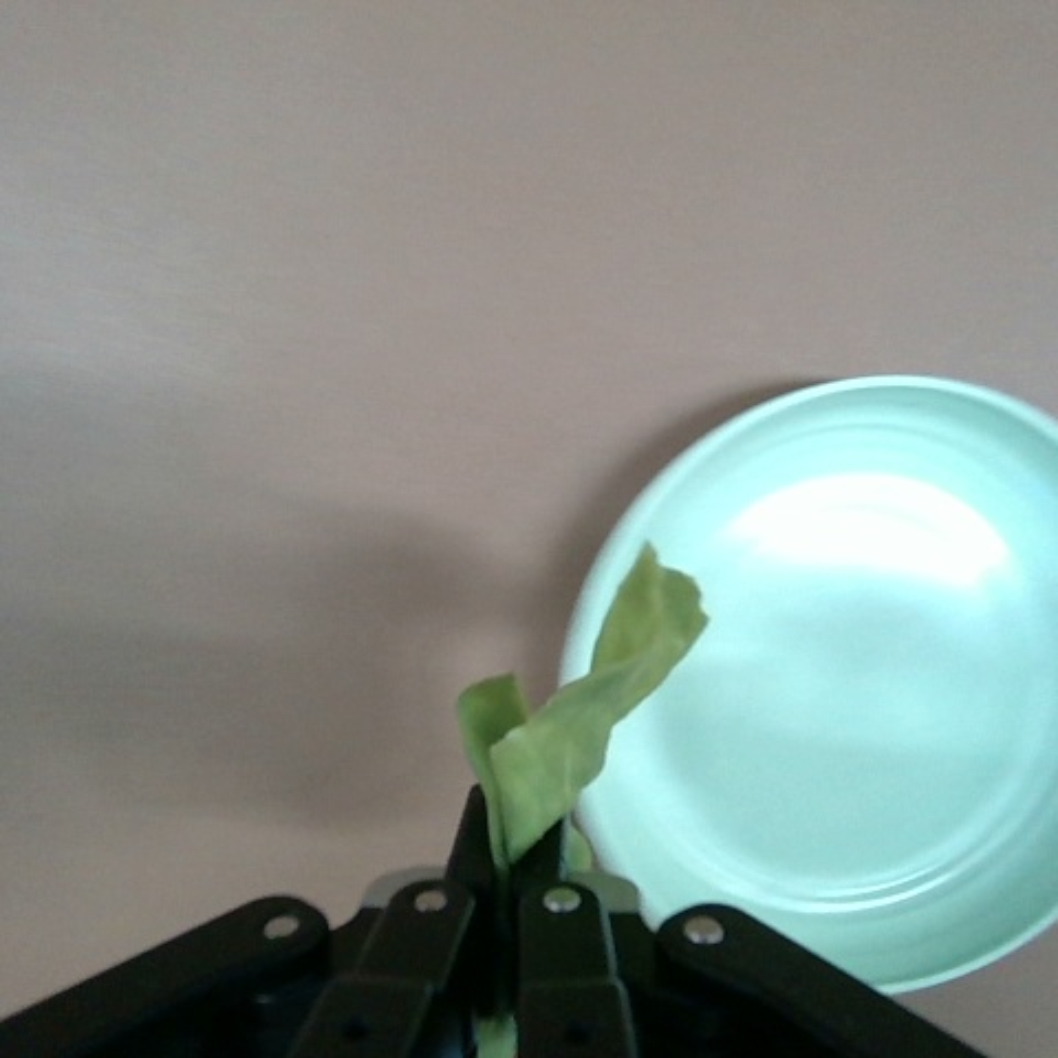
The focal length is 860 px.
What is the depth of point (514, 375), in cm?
26.2
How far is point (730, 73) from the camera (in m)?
0.258
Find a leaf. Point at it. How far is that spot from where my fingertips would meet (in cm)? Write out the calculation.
Where the fingertips would meet: pixel (517, 861), depth ~ 16.4 cm
Leaf: pixel (578, 737), depth ~ 14.2 cm
Forward = object depth - fingertip depth = 14.2 - 16.4 = -2.2 cm
Right of the fingertips ~ 1.2 cm
Down from the fingertips ~ -2.9 cm
Distance = sqrt(forward**2 + right**2 + down**2) = sqrt((-2.2)**2 + 1.2**2 + (-2.9)**2) = 3.8 cm
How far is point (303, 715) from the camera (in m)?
0.269
